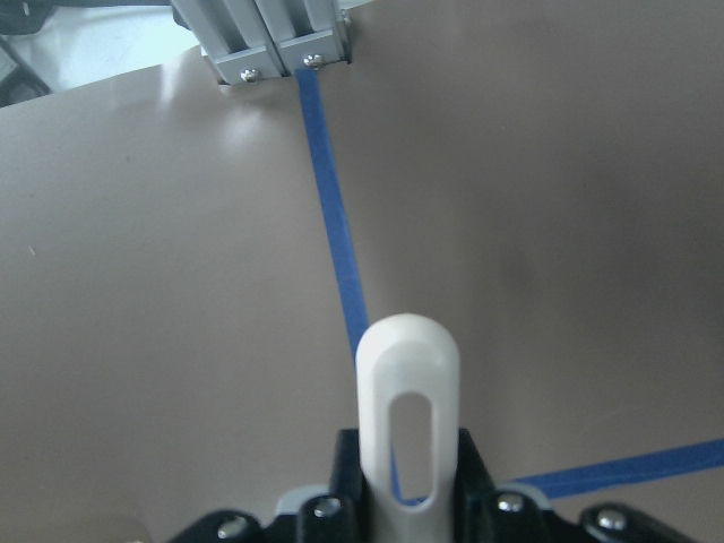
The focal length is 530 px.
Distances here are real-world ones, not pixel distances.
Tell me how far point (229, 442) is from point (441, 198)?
0.481 ft

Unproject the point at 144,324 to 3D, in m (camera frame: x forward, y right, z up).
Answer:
(0.250, -0.105, -0.024)

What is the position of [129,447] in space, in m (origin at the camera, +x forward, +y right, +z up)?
(0.238, -0.106, -0.079)

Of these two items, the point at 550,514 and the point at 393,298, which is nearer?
the point at 550,514

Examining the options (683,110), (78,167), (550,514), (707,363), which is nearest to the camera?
(550,514)

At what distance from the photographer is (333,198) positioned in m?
0.25

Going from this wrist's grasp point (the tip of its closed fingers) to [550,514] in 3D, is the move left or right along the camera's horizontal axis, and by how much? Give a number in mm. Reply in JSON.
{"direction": "right", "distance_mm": 29}

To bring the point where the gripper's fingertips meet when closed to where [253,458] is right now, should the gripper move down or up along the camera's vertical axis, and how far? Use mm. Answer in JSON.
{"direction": "down", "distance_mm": 23}

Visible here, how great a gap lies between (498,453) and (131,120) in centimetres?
24.3

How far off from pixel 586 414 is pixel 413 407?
0.233 ft

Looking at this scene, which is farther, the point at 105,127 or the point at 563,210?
the point at 105,127

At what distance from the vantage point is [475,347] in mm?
228

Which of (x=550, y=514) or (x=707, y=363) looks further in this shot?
(x=707, y=363)

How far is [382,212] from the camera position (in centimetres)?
24.7

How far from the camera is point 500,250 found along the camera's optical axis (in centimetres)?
23.6

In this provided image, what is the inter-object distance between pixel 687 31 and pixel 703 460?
0.19 m

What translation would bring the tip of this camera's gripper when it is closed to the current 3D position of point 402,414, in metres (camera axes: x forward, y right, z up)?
(0.065, 0.004, -0.003)

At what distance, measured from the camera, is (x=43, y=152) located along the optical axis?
0.914 ft

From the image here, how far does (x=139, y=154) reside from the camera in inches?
10.65

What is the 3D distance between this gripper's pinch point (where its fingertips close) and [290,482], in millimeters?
85

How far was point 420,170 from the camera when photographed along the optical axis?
249 millimetres

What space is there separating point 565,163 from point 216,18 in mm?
167

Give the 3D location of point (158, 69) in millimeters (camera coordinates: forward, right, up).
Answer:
(280, -109, 109)

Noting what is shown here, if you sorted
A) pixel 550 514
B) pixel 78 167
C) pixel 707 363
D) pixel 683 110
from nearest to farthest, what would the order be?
pixel 550 514, pixel 707 363, pixel 683 110, pixel 78 167

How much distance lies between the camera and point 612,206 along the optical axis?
234 mm

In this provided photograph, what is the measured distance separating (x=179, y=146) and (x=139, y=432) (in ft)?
0.46

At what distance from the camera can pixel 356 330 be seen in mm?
236
